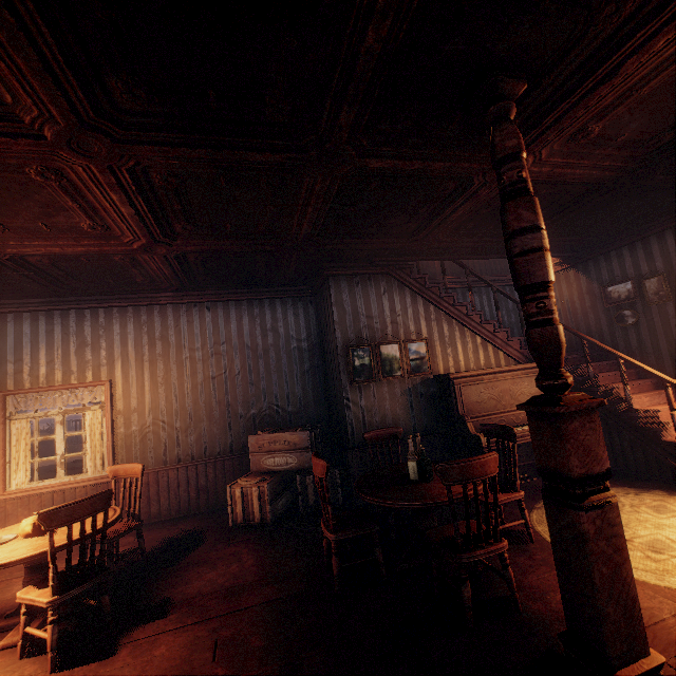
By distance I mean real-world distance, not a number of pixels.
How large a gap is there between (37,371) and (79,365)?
607mm

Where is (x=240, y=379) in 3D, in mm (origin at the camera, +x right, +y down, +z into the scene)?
(-1856, 793, 6422)

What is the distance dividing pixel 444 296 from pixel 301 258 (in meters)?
2.71

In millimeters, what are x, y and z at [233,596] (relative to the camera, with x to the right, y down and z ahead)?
(-1016, 2522, 3301)

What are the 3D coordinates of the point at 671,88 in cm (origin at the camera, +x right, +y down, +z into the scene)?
(268, -201, 272)

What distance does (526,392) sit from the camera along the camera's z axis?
579 centimetres

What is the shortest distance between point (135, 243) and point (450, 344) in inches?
203

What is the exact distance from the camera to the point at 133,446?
5.82 meters

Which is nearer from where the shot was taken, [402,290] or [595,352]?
[402,290]

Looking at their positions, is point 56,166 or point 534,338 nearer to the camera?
point 534,338

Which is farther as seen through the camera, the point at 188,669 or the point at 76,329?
the point at 76,329

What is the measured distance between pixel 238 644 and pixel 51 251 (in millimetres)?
4666

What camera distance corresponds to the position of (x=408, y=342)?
595 cm

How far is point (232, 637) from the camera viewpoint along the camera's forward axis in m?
2.76

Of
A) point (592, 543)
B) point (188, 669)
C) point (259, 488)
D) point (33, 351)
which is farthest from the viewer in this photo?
point (33, 351)

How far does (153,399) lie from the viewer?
6.00m

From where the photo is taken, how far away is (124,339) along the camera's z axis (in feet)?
19.8

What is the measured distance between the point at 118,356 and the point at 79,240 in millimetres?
2632

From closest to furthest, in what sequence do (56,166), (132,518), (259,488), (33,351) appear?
(56,166), (132,518), (259,488), (33,351)

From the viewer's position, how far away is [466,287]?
26.1 feet

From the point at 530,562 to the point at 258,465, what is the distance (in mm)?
3874

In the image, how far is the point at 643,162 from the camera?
12.4 ft

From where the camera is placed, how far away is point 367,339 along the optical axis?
19.1ft
